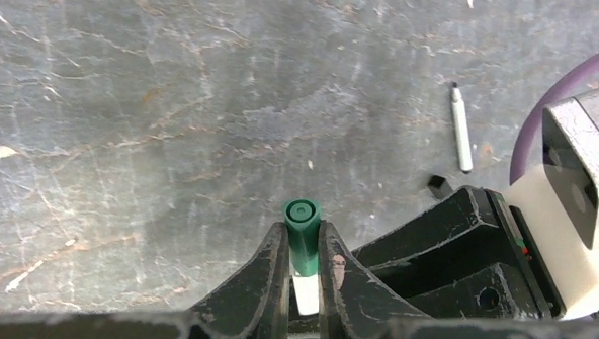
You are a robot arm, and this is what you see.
Q: Range to the spot at pixel <134, 107>?
A: 20.6 centimetres
Q: Range to the spot at pixel <319, 76>?
A: 26.7 centimetres
Q: Range to the spot at pixel <188, 164>?
A: 23.0 centimetres
Q: Range to the spot at pixel <86, 176>?
A: 20.1 centimetres
Q: Range to the spot at pixel <192, 65>?
A: 21.8 centimetres
